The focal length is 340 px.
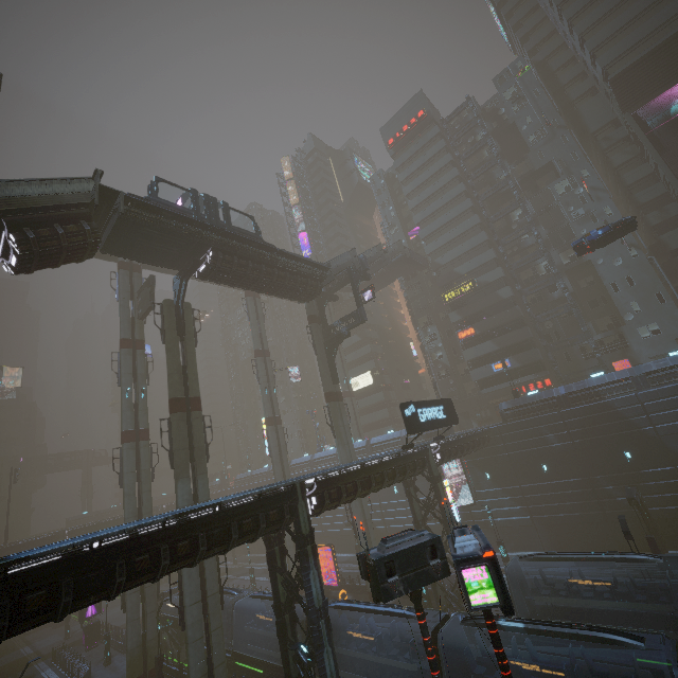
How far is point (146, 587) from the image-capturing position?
27219 millimetres

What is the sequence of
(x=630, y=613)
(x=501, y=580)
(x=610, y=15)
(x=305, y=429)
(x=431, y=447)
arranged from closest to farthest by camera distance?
(x=501, y=580)
(x=630, y=613)
(x=431, y=447)
(x=610, y=15)
(x=305, y=429)

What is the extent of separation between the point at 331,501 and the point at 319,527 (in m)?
38.9

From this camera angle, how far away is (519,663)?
481 inches

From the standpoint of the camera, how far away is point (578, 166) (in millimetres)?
43781

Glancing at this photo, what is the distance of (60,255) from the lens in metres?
19.0

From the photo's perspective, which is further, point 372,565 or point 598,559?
point 598,559

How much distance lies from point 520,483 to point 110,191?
41732 mm

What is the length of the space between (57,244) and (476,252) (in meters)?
47.3

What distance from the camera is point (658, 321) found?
3741 cm

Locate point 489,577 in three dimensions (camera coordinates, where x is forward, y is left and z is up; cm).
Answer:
(914, -407, -644)

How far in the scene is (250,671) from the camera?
21.9 m

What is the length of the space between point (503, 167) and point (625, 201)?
53.6 feet

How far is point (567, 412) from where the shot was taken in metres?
31.8

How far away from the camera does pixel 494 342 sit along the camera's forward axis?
151 feet

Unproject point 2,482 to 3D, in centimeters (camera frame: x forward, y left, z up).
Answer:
(7869, 7807, -3332)

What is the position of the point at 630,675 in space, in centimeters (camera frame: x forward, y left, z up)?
(1156, -995, -1147)

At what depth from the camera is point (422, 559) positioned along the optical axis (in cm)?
1152

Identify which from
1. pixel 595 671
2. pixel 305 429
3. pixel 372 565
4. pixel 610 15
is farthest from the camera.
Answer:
pixel 305 429

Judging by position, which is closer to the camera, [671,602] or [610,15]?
[671,602]

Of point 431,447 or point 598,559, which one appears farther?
point 431,447

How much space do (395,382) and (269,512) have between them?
50970 mm

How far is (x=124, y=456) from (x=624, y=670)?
111 ft
